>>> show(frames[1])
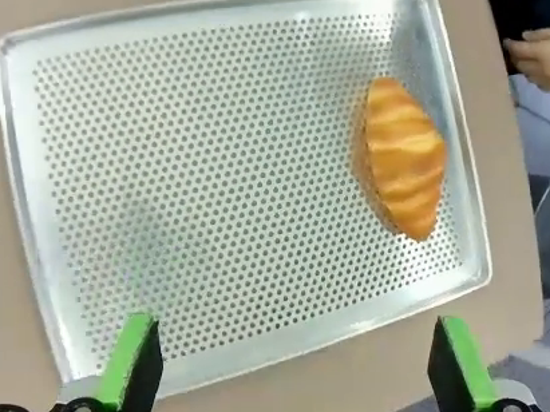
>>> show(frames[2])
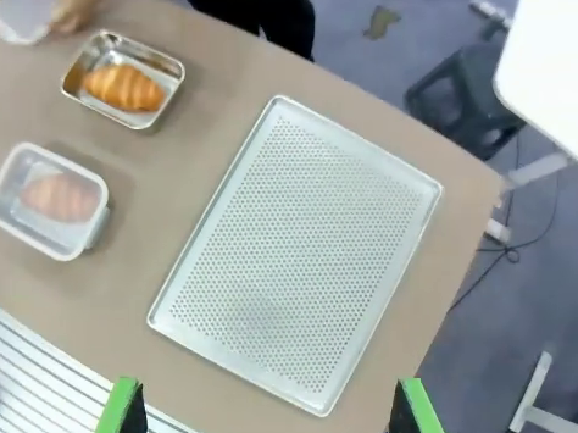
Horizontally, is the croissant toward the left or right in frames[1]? Right.
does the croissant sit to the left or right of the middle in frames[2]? Left.
